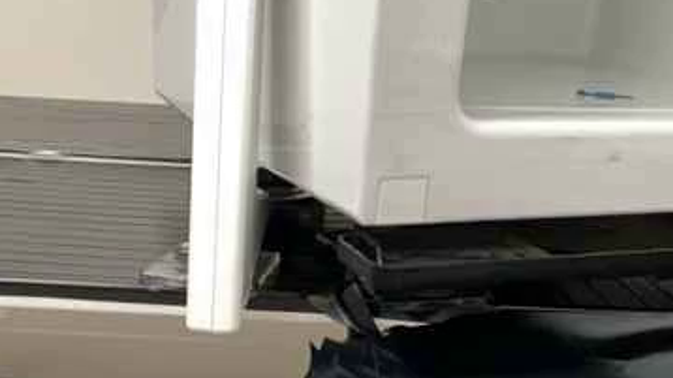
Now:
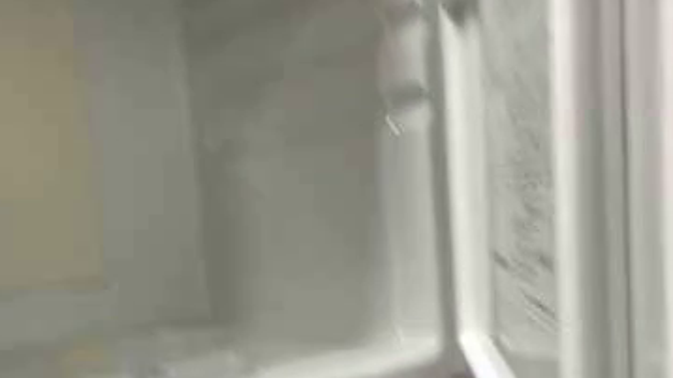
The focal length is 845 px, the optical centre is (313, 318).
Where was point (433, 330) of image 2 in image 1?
out of view
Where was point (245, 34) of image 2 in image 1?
out of view
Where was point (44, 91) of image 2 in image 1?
out of view
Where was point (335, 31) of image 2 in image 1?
out of view
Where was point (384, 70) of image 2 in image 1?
out of view
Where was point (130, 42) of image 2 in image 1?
out of view
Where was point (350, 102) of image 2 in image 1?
out of view
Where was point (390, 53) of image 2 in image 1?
out of view
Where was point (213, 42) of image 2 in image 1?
out of view
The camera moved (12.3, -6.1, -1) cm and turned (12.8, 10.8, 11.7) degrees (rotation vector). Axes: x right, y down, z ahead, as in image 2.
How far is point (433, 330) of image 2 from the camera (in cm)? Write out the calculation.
In image 1: out of view, so can't triangulate
Estimated depth ≈ 46.8 cm
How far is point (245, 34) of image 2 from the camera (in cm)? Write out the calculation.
In image 1: out of view, so can't triangulate
Estimated depth ≈ 57.9 cm
